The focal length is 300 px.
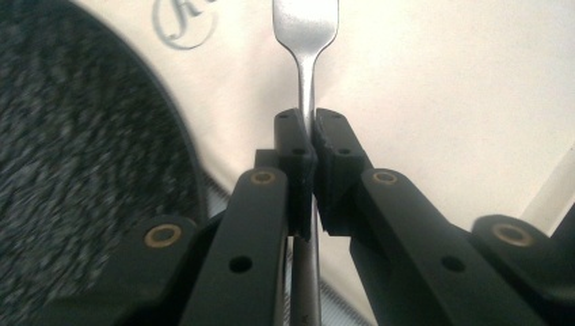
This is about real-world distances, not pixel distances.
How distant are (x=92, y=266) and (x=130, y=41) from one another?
100 mm

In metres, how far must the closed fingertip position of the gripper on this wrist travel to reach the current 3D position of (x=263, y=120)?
0.04

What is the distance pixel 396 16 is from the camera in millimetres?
161

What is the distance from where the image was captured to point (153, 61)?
0.14 m

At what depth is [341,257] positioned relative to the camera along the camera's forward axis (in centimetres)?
14.4

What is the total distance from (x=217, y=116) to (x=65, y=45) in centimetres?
6.5

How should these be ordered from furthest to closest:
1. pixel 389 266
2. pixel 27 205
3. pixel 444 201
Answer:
pixel 444 201 → pixel 27 205 → pixel 389 266

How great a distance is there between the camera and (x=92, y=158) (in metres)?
0.12

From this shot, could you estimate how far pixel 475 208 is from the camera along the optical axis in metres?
0.16

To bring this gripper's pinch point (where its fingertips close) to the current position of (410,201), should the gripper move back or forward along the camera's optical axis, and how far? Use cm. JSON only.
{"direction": "back", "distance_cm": 3.7}

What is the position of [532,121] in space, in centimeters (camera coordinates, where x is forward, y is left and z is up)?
(17.3, -14.5, 2.5)

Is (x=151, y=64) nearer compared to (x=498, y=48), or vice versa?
(x=151, y=64)

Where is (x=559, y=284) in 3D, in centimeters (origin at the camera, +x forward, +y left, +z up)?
(5.1, -4.7, -2.1)

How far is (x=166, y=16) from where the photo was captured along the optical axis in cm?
14.0

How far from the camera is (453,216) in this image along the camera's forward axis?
6.28 inches

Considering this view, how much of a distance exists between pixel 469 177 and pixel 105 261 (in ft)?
0.60

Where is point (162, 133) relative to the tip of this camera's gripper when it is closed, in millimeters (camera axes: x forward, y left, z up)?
(11, 55, 7)

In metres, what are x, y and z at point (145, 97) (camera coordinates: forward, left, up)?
(0.118, 0.057, 0.027)

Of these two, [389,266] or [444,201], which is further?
[444,201]

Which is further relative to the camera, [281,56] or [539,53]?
[539,53]

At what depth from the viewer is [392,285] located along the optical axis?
63 millimetres

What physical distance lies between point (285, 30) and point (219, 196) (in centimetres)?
7.9

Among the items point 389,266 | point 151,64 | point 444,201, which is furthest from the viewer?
point 444,201

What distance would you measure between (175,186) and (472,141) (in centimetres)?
15.7

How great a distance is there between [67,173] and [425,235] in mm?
131

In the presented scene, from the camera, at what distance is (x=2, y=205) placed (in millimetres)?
115

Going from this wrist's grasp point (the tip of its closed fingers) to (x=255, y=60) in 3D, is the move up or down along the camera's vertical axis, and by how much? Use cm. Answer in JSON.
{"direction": "up", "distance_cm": 4.6}
